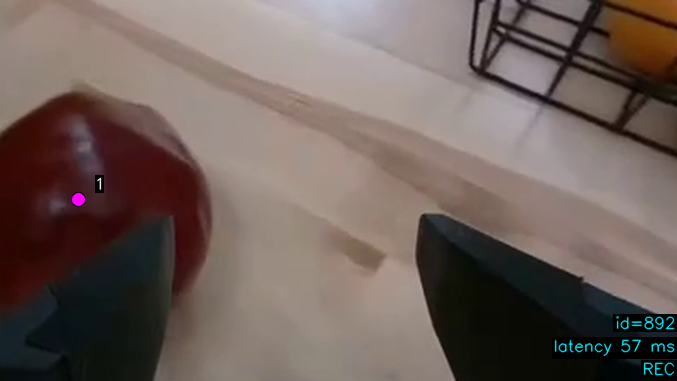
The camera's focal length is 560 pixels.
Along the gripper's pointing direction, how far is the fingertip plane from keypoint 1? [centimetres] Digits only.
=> 3.5
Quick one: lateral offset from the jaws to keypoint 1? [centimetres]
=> left: 5.7
